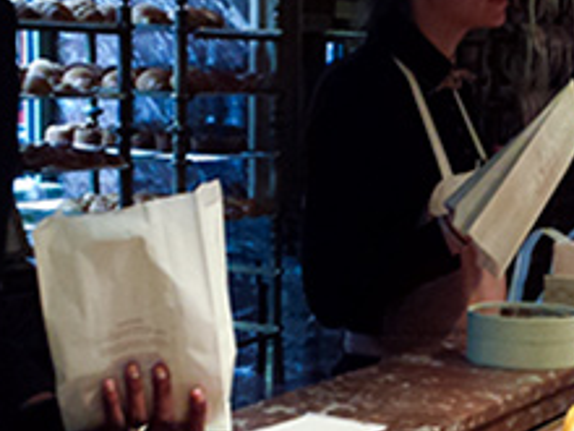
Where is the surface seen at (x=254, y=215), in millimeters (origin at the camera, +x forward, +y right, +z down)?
(7161, -156, 3)

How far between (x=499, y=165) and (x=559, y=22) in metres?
5.17

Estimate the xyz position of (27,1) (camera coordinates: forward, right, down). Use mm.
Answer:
(7384, -1274, -1062)

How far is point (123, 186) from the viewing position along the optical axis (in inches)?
260

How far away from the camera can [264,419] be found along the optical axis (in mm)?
2233

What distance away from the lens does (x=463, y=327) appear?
121 inches

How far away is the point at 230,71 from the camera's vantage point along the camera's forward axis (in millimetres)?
7100

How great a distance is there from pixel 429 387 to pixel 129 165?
170 inches

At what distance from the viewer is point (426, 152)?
3.12 meters

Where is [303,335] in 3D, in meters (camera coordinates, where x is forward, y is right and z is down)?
(7.74, 0.10, 0.67)

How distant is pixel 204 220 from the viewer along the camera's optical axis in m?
1.84

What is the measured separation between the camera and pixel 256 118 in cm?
749

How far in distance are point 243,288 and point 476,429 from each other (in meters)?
5.70

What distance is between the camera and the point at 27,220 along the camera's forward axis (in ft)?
21.9

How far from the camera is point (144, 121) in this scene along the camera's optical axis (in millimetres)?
7748

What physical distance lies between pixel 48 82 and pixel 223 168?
161cm
